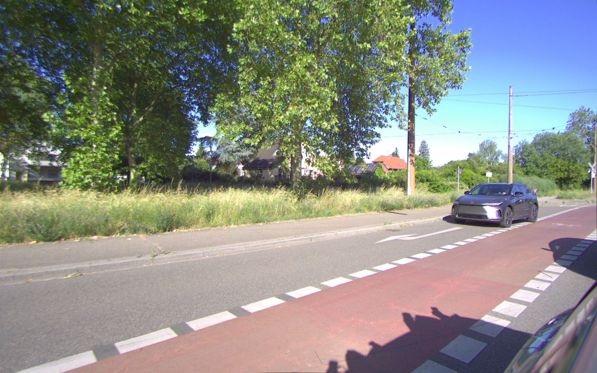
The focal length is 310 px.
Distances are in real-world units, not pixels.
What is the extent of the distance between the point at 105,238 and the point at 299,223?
216 inches

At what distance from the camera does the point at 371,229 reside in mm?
10078

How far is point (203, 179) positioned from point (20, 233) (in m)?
41.5

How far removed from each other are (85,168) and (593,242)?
54.1ft

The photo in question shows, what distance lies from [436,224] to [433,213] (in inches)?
124

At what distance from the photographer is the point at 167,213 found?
26.5 ft

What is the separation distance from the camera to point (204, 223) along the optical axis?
30.1 ft

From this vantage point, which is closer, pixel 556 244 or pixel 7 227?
pixel 7 227

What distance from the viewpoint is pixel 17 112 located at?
23.0 m

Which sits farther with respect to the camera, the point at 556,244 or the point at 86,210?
the point at 86,210

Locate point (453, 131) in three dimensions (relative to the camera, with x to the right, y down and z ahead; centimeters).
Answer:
(1245, -390, 2411)

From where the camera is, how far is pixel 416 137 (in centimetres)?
1935

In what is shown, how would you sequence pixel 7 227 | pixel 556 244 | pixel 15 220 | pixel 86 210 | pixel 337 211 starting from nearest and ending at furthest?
1. pixel 7 227
2. pixel 15 220
3. pixel 556 244
4. pixel 86 210
5. pixel 337 211

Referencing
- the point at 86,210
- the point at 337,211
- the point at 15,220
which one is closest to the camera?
the point at 15,220

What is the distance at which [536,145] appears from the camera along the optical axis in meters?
51.9

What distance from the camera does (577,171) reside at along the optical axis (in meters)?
48.8

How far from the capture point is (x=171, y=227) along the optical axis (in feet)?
27.9

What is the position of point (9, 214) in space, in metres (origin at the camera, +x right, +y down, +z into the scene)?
(-6.28, 0.66, 6.80)

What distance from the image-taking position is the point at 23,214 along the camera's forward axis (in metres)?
6.97

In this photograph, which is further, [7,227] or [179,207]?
[179,207]

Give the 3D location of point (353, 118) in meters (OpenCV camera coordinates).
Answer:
(3.44, -3.58, 17.95)

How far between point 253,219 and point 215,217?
1200 millimetres

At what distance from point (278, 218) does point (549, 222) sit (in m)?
10.6
